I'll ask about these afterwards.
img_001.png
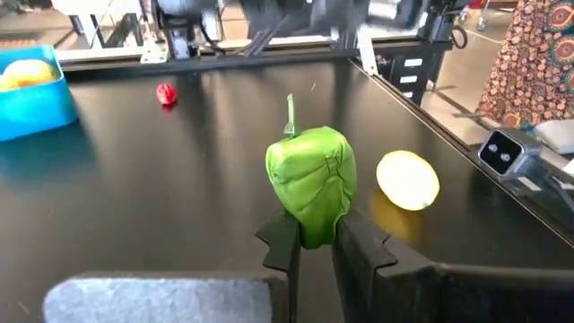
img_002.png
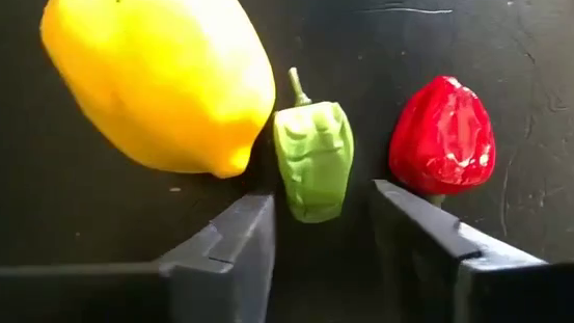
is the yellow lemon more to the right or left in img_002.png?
Left.

